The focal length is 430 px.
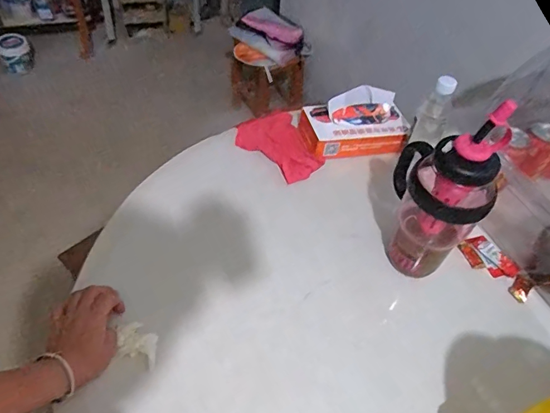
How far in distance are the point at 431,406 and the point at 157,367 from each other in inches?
14.01

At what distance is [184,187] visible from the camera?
0.76 metres

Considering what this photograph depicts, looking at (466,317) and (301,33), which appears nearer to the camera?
(466,317)

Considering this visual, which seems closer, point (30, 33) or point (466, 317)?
point (466, 317)

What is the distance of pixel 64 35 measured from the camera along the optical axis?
2408 millimetres

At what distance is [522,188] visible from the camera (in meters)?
0.73

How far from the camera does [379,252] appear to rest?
702 millimetres

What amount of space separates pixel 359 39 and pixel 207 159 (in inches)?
44.05

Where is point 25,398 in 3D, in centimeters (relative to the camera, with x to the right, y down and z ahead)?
(-25.3, 19.5, 43.5)

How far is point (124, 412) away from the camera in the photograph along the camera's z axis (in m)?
0.52

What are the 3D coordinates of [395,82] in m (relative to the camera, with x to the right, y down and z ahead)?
(0.474, -0.486, 1.689)

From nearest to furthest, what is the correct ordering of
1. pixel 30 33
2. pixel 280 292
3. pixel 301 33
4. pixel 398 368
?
pixel 398 368 → pixel 280 292 → pixel 301 33 → pixel 30 33

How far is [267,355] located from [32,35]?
245.2 cm

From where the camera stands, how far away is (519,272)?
2.195 feet

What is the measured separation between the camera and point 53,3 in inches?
88.93

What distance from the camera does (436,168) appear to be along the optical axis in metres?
0.55

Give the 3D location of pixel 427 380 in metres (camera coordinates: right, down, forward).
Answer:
(0.204, 0.232, 0.574)

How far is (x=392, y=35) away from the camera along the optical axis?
1579mm

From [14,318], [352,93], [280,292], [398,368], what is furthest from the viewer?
[14,318]

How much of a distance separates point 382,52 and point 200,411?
58.35 inches

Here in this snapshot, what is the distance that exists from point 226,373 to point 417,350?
26.8 centimetres

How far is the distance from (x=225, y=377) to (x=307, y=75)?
4.980 ft
